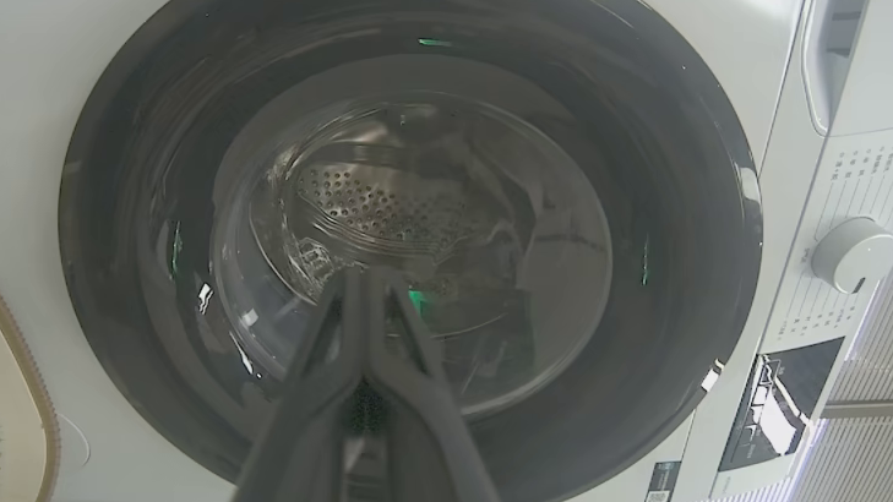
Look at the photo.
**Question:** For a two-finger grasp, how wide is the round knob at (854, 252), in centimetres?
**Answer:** approx. 5.4 centimetres

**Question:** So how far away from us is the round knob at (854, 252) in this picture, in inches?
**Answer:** approx. 16.6 inches

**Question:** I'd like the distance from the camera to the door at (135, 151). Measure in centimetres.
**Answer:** approx. 38.5 centimetres

